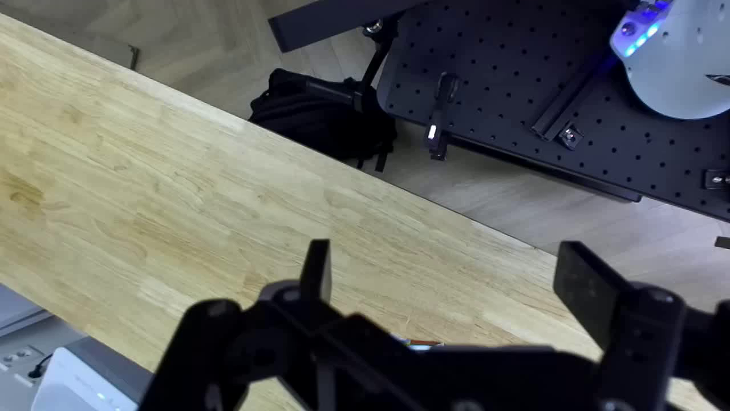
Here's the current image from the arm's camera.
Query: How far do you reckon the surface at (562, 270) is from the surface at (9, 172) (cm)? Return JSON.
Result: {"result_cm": 108.3}
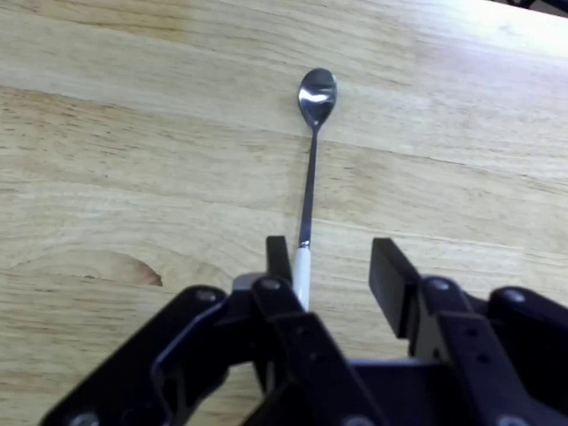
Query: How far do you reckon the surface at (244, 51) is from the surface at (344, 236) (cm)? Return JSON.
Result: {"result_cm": 13.5}
